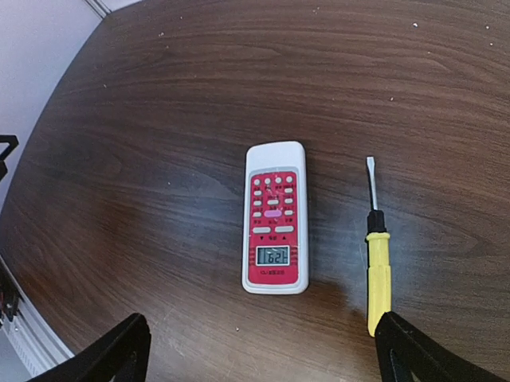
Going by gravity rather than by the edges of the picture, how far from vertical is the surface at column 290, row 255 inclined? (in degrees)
87

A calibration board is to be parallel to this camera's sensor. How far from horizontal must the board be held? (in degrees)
27

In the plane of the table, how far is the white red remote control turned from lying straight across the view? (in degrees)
88

